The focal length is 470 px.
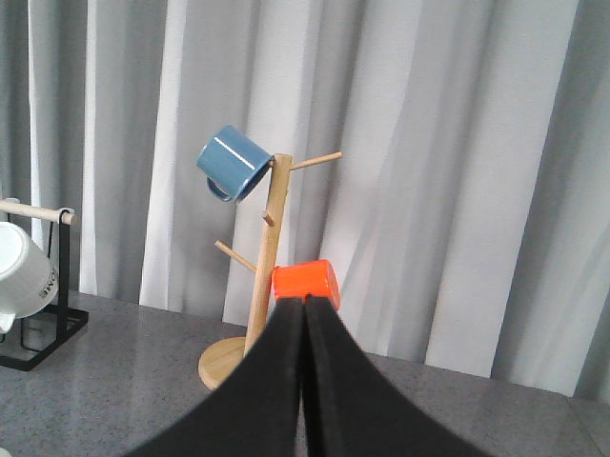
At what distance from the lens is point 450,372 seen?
2.284 ft

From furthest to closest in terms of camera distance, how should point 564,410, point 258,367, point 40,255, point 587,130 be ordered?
point 564,410, point 587,130, point 40,255, point 258,367

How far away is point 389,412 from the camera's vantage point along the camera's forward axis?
0.07 metres

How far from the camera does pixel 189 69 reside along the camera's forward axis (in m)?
0.64

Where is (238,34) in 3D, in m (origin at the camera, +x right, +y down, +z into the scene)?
(-0.088, -0.256, 0.661)

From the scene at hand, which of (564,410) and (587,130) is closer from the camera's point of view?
(587,130)

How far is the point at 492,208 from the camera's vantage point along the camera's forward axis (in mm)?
626

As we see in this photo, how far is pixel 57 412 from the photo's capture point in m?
0.50

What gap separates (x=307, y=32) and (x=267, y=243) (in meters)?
0.28

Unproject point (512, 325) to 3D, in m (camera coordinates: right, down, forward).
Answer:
(0.306, 0.157, 0.687)

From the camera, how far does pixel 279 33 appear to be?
2.031 ft

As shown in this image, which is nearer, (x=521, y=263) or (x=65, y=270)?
(x=65, y=270)

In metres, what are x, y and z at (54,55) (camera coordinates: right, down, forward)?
(-0.348, -0.228, 0.668)

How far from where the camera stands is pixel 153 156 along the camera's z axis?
0.69m

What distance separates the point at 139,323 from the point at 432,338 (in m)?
0.43

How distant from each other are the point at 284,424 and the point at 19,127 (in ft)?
2.65

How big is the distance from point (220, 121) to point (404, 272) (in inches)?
13.66

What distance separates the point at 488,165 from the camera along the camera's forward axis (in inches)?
24.20

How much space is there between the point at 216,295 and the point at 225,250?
0.20 meters

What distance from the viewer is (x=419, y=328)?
71.9 cm

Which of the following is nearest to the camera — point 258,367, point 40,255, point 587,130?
point 258,367

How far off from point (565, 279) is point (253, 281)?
1.440ft
